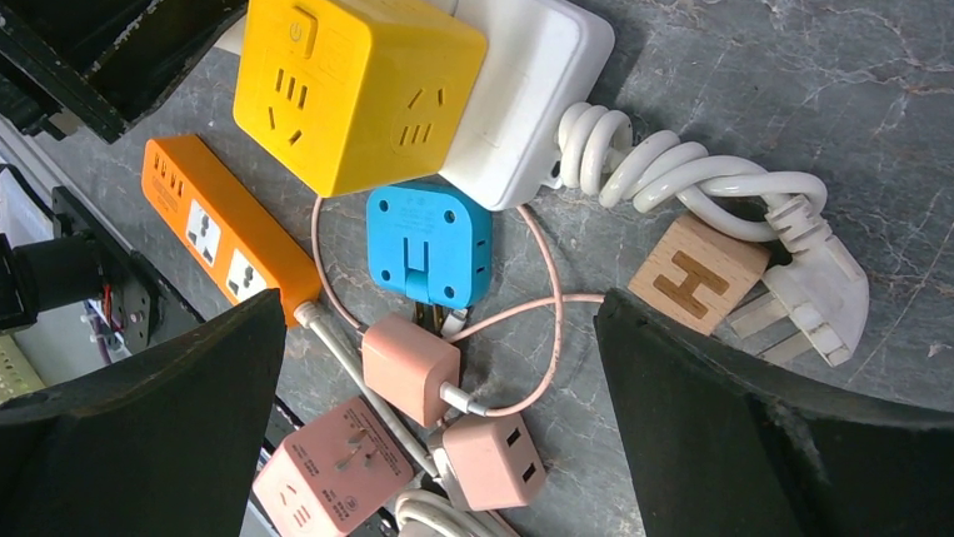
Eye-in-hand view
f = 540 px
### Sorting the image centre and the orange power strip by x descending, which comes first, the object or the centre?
the centre

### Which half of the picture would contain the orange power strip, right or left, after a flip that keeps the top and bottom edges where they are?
right

